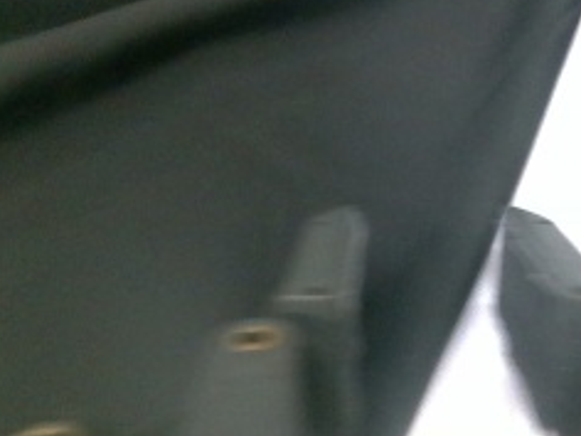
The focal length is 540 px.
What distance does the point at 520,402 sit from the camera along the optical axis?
0.098 m

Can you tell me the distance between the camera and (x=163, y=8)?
178 mm

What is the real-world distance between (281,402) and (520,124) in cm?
9.1

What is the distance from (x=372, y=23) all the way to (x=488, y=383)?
11.8 centimetres

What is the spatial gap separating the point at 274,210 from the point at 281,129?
1.13 inches

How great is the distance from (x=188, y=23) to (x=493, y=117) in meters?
0.103

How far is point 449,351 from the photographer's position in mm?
93

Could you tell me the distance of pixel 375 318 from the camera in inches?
4.07

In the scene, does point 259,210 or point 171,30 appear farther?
point 171,30

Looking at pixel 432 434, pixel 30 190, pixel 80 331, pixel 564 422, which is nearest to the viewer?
pixel 564 422

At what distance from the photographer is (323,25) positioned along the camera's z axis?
0.169 m

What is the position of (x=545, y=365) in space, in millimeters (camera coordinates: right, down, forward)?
(34, 20, 68)

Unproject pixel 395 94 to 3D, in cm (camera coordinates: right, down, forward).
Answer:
(3.0, -3.4, 14.7)

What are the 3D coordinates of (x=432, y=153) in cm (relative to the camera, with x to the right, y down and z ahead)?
(3.5, -1.6, 13.0)

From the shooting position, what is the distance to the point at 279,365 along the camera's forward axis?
2.55 inches

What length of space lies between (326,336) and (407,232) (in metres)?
0.052

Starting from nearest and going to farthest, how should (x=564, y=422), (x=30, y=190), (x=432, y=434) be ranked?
(x=564, y=422) → (x=432, y=434) → (x=30, y=190)

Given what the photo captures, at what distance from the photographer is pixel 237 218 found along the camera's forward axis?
0.454 ft

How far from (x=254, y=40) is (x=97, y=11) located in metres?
0.055

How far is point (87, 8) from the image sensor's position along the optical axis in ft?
0.624

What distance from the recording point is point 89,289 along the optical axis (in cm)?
13.8

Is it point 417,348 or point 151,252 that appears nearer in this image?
point 417,348

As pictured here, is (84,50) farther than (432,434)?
Yes
